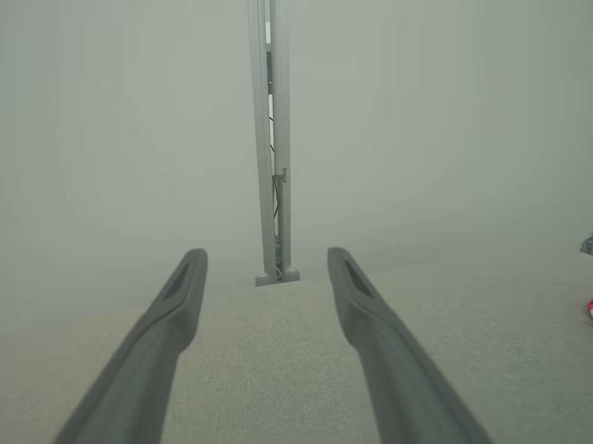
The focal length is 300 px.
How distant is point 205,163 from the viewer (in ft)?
2.123

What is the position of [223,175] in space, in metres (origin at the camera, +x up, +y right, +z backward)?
(0.103, -0.161, -0.666)

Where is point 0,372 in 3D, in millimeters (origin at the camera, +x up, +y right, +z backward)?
(-175, -343, -304)

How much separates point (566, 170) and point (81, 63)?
1207 millimetres

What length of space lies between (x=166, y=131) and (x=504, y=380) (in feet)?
2.151

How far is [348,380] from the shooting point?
0.291m

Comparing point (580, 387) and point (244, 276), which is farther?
point (244, 276)

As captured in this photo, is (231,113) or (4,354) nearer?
(4,354)

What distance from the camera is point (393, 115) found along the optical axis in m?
0.716

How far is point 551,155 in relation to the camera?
2.787 ft

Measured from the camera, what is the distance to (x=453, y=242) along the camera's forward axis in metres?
0.880

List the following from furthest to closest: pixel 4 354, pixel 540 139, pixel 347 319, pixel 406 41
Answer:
pixel 540 139, pixel 406 41, pixel 4 354, pixel 347 319

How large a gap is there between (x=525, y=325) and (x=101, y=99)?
76.5 cm

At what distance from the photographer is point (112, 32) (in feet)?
1.743

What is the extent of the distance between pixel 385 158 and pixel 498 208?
15.12 inches

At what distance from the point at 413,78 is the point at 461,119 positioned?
16.6 cm

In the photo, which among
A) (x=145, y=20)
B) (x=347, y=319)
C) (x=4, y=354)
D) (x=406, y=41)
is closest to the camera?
(x=347, y=319)

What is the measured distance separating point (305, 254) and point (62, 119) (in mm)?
606

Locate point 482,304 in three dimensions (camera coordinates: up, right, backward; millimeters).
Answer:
(-109, 244, -410)

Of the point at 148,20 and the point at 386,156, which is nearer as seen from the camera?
the point at 148,20

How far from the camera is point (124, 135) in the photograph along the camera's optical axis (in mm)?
590

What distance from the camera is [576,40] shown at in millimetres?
753

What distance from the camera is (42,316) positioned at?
664mm
